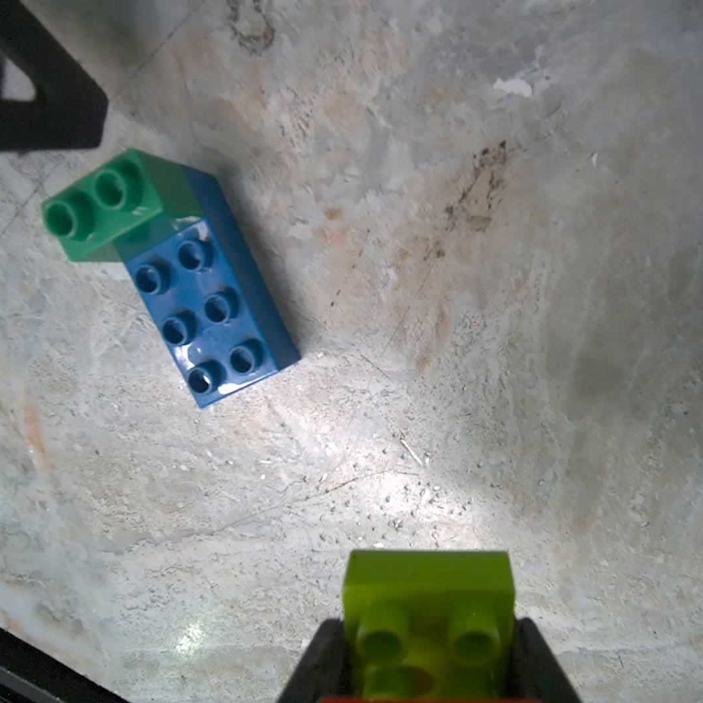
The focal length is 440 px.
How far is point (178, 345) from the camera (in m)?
0.138
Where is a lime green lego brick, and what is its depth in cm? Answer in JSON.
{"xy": [125, 207], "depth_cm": 11.1}
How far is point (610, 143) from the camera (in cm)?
13.5
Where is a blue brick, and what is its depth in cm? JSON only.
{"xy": [195, 275], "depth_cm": 13.6}
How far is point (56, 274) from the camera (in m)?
0.157
